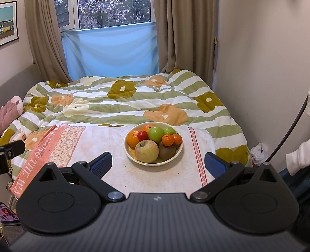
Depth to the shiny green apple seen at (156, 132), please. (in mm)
About 458 millimeters from the camera.
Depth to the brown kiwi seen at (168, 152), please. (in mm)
About 438 millimeters from the camera.
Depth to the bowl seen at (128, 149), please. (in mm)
About 471 millimeters from the camera.
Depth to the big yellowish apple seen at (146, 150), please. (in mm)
About 403 millimeters from the camera.
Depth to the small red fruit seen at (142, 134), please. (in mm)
About 455 millimeters from the camera.
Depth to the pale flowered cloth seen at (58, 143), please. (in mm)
About 510 millimeters from the camera.
